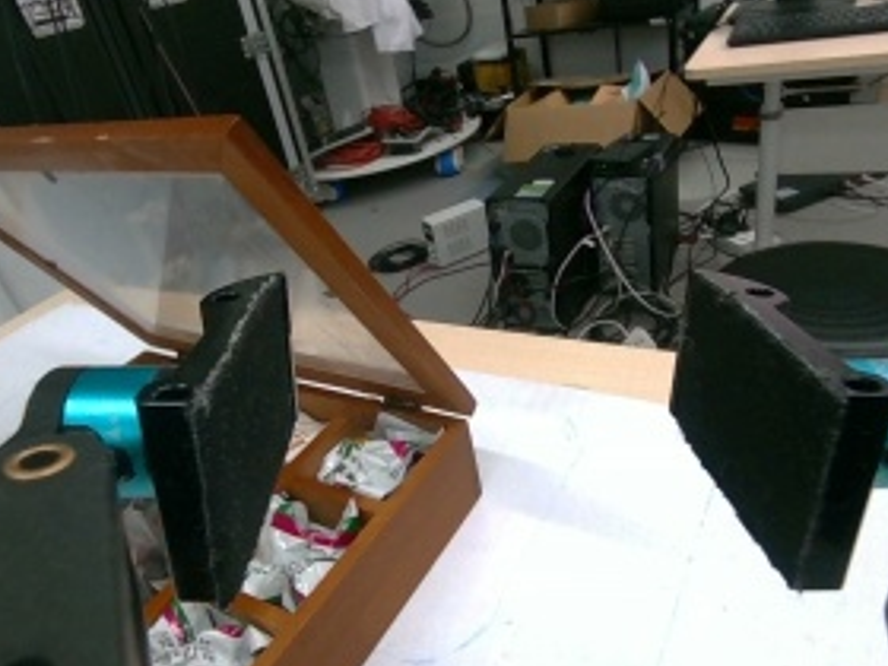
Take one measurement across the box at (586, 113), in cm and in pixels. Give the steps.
Real span ≈ 65.5 cm
Edges: (509, 127), (691, 96)
Span in the image = √((691 - 509)² + (127 - 96)²) = 185 px
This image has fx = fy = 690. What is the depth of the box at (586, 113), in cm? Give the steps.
Distance = focal length × real span / span in the image = 690 × 65.5 / 185 = 244.3 cm
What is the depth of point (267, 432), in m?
0.097
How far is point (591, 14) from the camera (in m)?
2.833
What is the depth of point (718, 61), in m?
1.172
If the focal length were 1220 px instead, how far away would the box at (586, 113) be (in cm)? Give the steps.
Distance = focal length × real span / span in the image = 1220 × 65.5 / 185 = 431.9 cm
